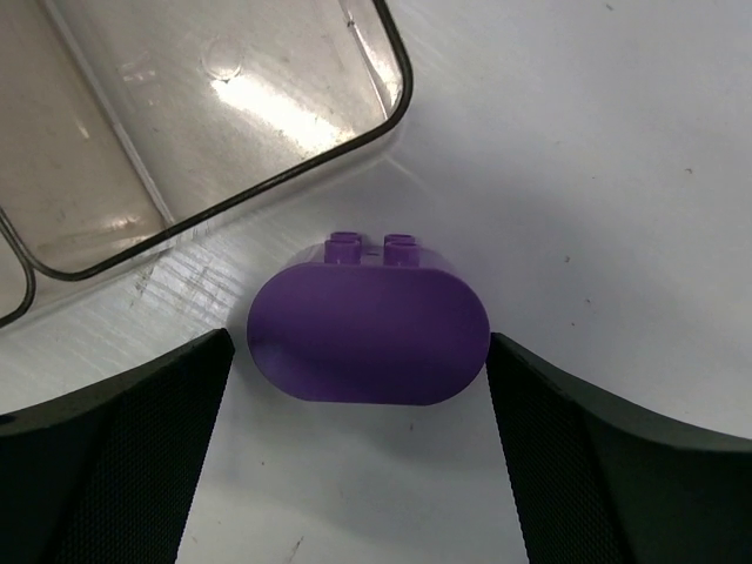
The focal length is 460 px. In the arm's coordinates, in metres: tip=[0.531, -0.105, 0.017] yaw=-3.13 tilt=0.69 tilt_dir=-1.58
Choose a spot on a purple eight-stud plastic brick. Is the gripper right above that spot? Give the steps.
Purple eight-stud plastic brick: at (361, 322)
Spot straight below the gripper: (355, 339)
Offset right in the picture ≈ 0.002 m
Offset up in the picture ≈ 0.015 m
Picture right, in the arm's axes = (cos(yaw), sin(yaw)) = (cos(-3.13), sin(-3.13)) = (-1.000, -0.012)
Picture up, in the arm's axes = (-sin(yaw), cos(yaw)) = (0.012, -1.000)
Move = offset right × picture right + offset up × picture up = 0.002 × (-1.000, -0.012) + 0.015 × (0.012, -1.000) = (-0.002, -0.015) m
Target = tip + move = (0.531, -0.105) + (-0.002, -0.015) = (0.529, -0.120) m
Distance to move = √((-0.002)² + (-0.015)²) = 0.015 m
Lined up (within 0.02 m)? 0.015 < 0.02, so yes
